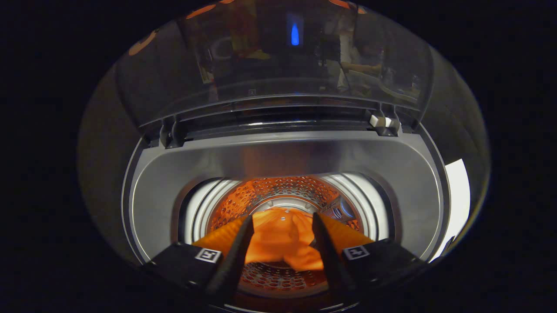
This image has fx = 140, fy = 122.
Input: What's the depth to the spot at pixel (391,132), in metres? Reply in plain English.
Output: From the viewpoint of this photo, the spot at pixel (391,132) is 0.118 metres away.
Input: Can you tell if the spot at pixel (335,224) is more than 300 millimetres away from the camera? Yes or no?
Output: No
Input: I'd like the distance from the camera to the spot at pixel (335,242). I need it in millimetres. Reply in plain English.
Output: The camera sees the spot at pixel (335,242) at a depth of 80 millimetres.
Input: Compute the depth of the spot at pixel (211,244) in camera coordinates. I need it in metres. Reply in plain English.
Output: The distance from the camera to the spot at pixel (211,244) is 0.075 metres.
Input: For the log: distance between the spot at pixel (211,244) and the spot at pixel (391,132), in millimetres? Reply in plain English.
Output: A straight line from the spot at pixel (211,244) to the spot at pixel (391,132) would be 210 millimetres long.
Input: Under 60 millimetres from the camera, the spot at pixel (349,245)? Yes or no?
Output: No
